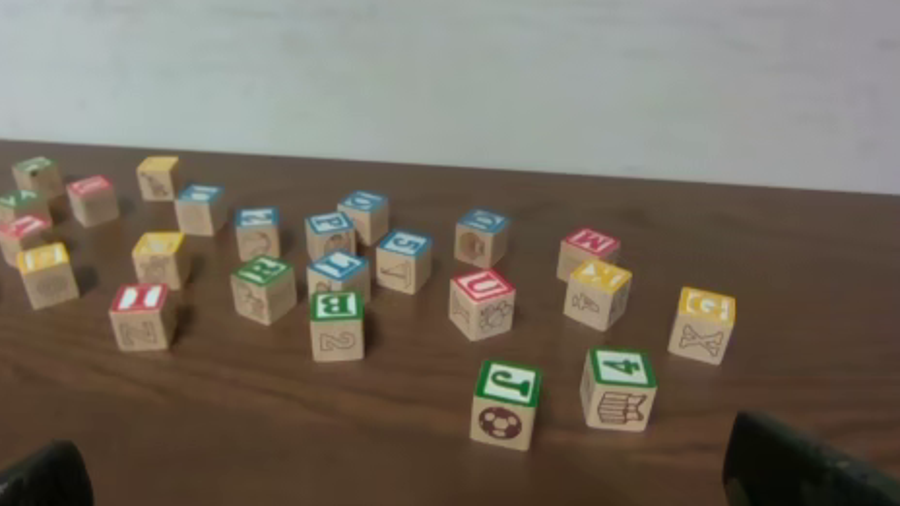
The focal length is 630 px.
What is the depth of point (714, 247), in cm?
48.8
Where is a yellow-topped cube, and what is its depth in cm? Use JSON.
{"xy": [703, 326], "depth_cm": 36.3}
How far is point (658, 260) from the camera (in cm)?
47.1
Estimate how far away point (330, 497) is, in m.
0.293
